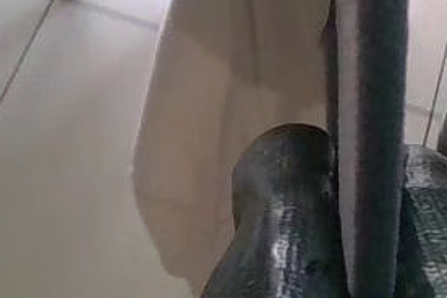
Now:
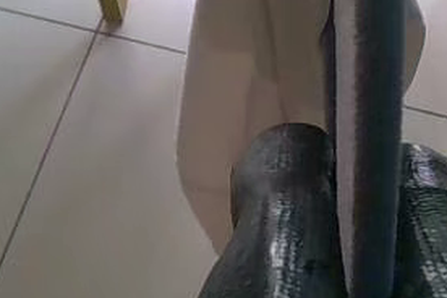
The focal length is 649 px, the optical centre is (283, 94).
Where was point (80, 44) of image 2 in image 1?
[35, 7]
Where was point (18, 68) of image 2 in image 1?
out of view
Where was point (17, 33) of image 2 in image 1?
out of view
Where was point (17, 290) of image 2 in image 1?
out of view
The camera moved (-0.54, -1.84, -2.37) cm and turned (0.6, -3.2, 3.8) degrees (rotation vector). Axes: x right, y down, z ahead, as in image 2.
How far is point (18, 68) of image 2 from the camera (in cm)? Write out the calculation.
Same point in image 1: out of view, so can't triangulate
Estimated depth ≈ 94.1 cm
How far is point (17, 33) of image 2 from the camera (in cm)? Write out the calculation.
Same point in image 1: out of view, so can't triangulate
Estimated depth ≈ 96.0 cm
